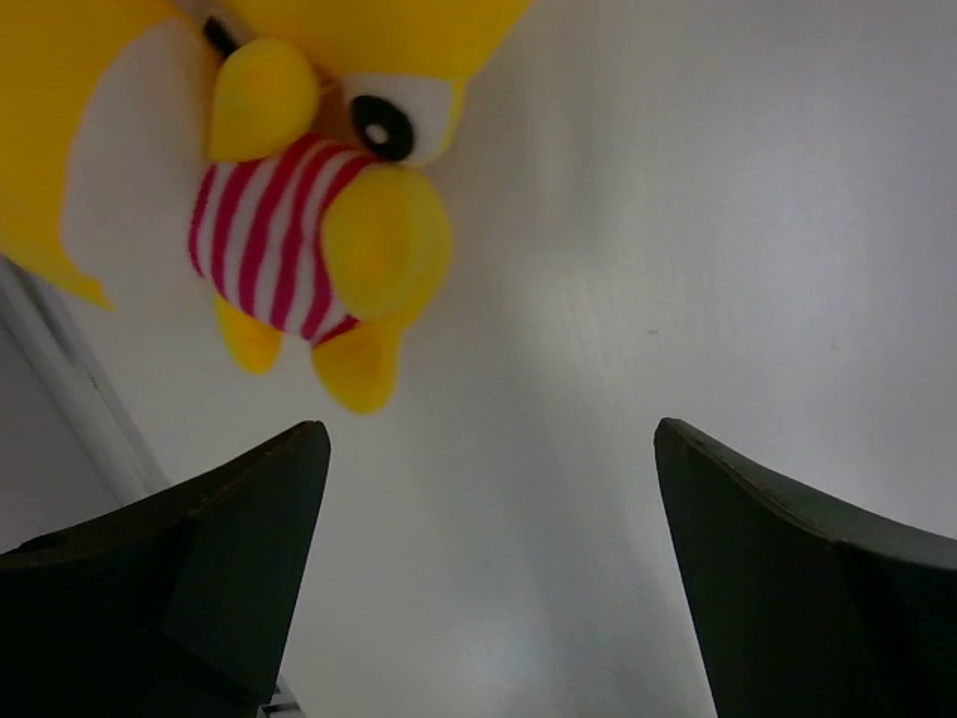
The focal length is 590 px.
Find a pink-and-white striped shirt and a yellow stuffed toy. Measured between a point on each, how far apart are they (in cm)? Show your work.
Pink-and-white striped shirt: pixel (260, 208), depth ≈ 18.5 cm
Yellow stuffed toy: pixel (320, 238), depth ≈ 18.1 cm
Gap across the image ≈ 2.3 cm
Depth gap = 18.5 - 18.1 = 0.4 cm
Straight-line distance = sqrt(gap across the image^2 + depth gap^2) = sqrt(2.3^2 + 0.4^2) = 2.3 cm
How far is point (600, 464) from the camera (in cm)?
30.3
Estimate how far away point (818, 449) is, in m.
0.295
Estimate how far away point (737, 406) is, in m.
0.286
